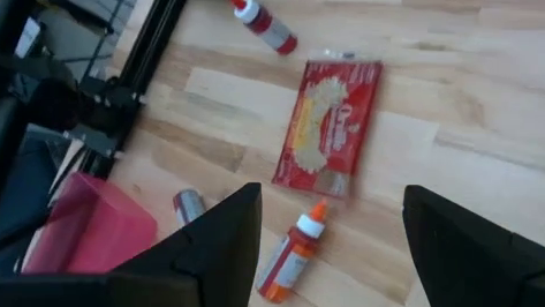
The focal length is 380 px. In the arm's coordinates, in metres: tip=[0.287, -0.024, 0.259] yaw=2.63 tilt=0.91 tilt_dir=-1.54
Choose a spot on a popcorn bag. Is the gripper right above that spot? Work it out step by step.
Popcorn bag: at (317, 163)
Where the gripper would land: (487, 256)
Error right in the picture ≈ -0.155 m
Error up in the picture ≈ 0.105 m
Picture right, in the arm's axes = (cos(yaw), sin(yaw)) = (cos(2.63), sin(2.63)) = (-0.872, 0.490)
Picture up, in the arm's axes = (-sin(yaw), cos(yaw)) = (-0.490, -0.872)
Move = error right × picture right + error up × picture up = -0.155 × (-0.872, 0.490) + 0.105 × (-0.490, -0.872) = (0.084, -0.168) m
New position = tip + move = (0.287, -0.024) + (0.084, -0.168) = (0.371, -0.192) m
Length of the move = √(0.084² + (-0.168)²) = 0.188 m
Lined up (within 0.02 m)? 0.188 ≥ 0.02, so no
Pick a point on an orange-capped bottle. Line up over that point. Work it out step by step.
Orange-capped bottle: at (277, 278)
Where the gripper would land: (487, 256)
Error right in the picture ≈ -0.197 m
Error up in the picture ≈ -0.017 m
Picture right, in the arm's axes = (cos(yaw), sin(yaw)) = (cos(2.63), sin(2.63)) = (-0.872, 0.490)
Picture up, in the arm's axes = (-sin(yaw), cos(yaw)) = (-0.490, -0.872)
Move = error right × picture right + error up × picture up = -0.197 × (-0.872, 0.490) + (-0.017) × (-0.490, -0.872) = (0.180, -0.082) m
New position = tip + move = (0.287, -0.024) + (0.180, -0.082) = (0.467, -0.106) m
Length of the move = √(0.180² + (-0.082)²) = 0.198 m
Lined up before moving (within 0.02 m)? 0.198 ≥ 0.02, so no
